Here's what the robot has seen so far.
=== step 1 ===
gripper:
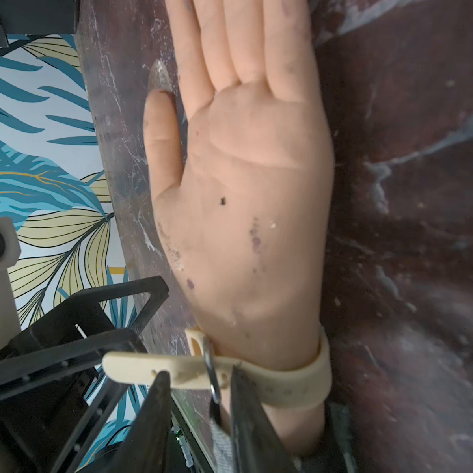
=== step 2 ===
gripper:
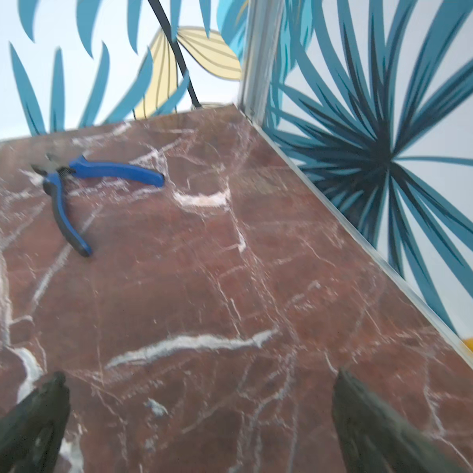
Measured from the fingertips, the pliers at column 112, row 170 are 26.3 centimetres away.
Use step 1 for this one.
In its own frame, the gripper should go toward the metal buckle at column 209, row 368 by 0.3 centimetres right and 0.5 centimetres up.
